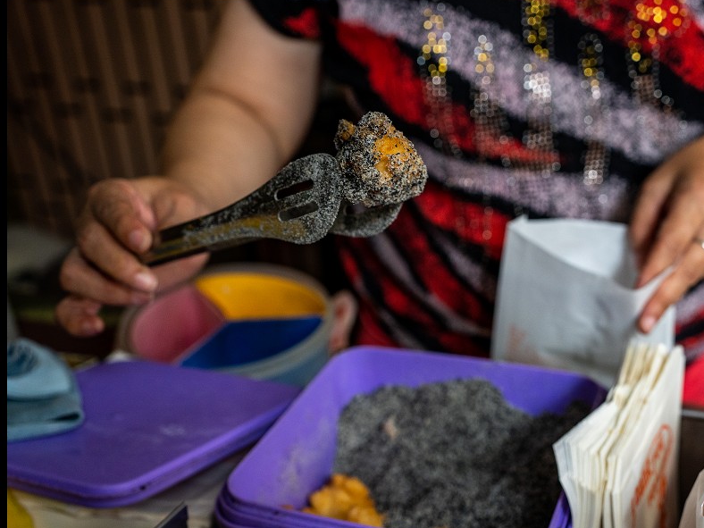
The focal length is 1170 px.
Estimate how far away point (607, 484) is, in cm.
77.0
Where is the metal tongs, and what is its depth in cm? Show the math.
Position in the image: (279, 213)
Edge pixels: (142, 257), (402, 203)
Size in the image = √((402 - 142)² + (257 - 203)²) = 266 px
Physical size ≈ 16.3 cm
Distance from the camera = focal length · physical size / size in the image = 1170 · 16.3 / 266 = 71.7 cm
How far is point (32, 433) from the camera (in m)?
0.923
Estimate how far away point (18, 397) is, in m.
0.929
